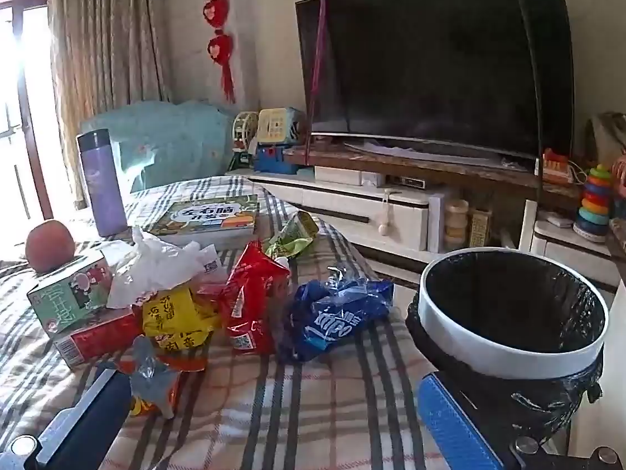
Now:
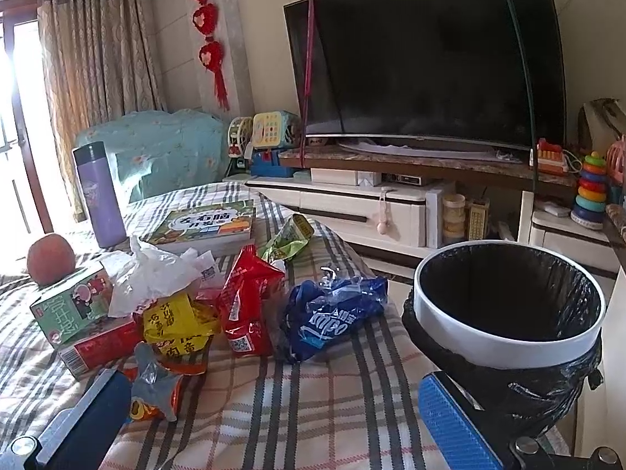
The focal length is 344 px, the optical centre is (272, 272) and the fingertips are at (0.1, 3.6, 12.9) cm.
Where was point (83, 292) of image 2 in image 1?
[82, 281]
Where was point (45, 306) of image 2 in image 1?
[43, 293]
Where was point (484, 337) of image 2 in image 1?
[489, 345]
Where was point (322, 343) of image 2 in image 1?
[325, 344]
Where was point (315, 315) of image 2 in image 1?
[321, 316]
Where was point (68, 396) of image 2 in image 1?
[62, 387]
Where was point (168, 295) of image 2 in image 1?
[168, 288]
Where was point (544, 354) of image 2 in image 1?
[547, 366]
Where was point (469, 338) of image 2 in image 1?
[474, 346]
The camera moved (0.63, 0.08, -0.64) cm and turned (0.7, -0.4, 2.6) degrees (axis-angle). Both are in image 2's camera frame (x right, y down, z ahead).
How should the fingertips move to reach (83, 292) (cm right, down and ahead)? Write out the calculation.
Match in image 1: (82, 281)
Lens distortion: too large to triangulate
Estimated depth: about 28.5 cm
Right of the camera: about -17.6 cm
Down from the camera: about 1.8 cm
From the fingertips = (right, down, depth) - fingertips = (-17.6, 1.8, 28.5) - (0.1, 3.6, 12.9) = (-17.7, -1.8, 15.6) cm
If I closed now, would that point be between the fingertips? no
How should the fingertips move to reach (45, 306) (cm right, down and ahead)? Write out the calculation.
Match in image 1: (43, 293)
Lens distortion: too large to triangulate
Estimated depth: about 26.3 cm
Right of the camera: about -20.7 cm
Down from the camera: about 3.1 cm
From the fingertips = (right, down, depth) - fingertips = (-20.7, 3.1, 26.3) - (0.1, 3.6, 12.9) = (-20.8, -0.5, 13.4) cm
If I closed now, would that point be between the fingertips? no
